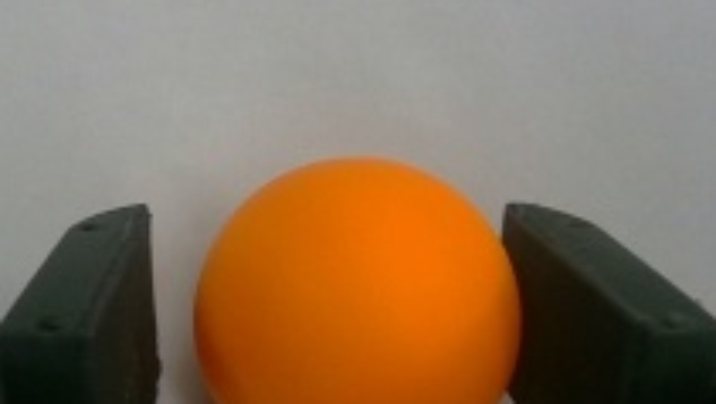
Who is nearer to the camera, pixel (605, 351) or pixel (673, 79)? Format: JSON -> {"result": "pixel (605, 351)"}
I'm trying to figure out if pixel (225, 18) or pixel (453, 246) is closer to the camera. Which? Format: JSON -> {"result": "pixel (453, 246)"}
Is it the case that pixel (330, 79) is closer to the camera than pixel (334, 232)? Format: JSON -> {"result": false}
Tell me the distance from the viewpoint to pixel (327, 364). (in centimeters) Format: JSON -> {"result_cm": 8}
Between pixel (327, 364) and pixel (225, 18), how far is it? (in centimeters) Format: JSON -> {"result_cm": 7}
